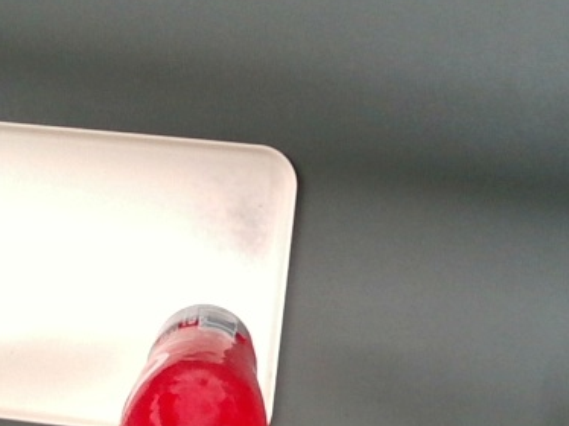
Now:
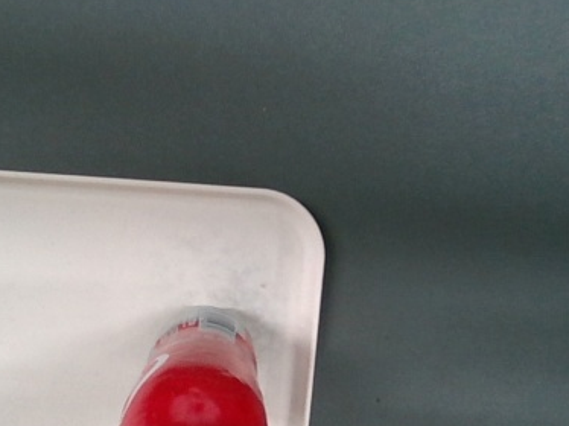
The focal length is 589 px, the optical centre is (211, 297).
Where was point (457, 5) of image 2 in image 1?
[379, 40]
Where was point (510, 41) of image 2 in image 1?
[411, 62]
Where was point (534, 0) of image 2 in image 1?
[426, 38]
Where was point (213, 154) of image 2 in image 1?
[231, 126]
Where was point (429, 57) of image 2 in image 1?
[362, 70]
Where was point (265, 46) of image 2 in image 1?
[264, 62]
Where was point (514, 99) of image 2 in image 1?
[414, 97]
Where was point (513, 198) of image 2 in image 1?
[413, 157]
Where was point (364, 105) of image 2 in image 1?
[322, 98]
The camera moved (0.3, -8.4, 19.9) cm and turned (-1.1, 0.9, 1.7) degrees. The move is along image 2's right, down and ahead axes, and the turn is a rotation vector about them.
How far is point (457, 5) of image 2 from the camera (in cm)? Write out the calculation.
Match in image 1: (379, 40)
Lens distortion: small
With the camera's turn undone = (379, 40) rotated by (1.1, -0.9, -1.7) degrees = (363, 23)
Shift in x = 363 − 457 = -94 px
Pixels from centre = 363 − 211 = 152 px
Depth = (focal length × move right − pixels from centre × move ahead) ÷ shift = (589 × 0.3 − 152 × 19.9) ÷ (-94) = (176.7 − 3024.8) ÷ (-94) = -2848.1 ÷ (-94) = 30.3 cm
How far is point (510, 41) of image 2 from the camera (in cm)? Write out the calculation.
Match in image 1: (411, 62)
Lens distortion: small
With the camera's turn undone = (411, 62) rotated by (1.1, -0.9, -1.7) degrees = (395, 44)
Shift in x = 395 − 510 = -115 px
Pixels from centre = 395 − 211 = 184 px
Depth = (focal length × move right − pixels from centre × move ahead) ÷ shift = (589 × 0.3 − 184 × 19.9) ÷ (-115) = (176.7 − 3661.6) ÷ (-115) = -3484.9 ÷ (-115) = 30.3 cm
